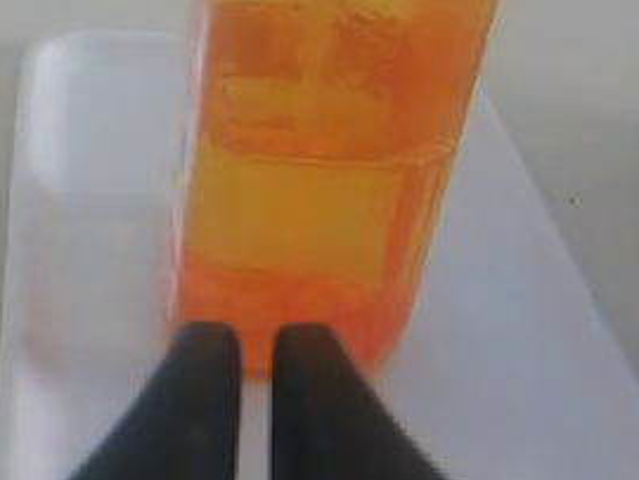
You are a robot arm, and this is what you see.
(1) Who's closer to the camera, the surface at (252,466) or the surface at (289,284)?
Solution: surface at (252,466)
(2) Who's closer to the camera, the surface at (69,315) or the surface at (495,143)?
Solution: surface at (69,315)
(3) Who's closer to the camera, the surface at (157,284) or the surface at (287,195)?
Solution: surface at (287,195)
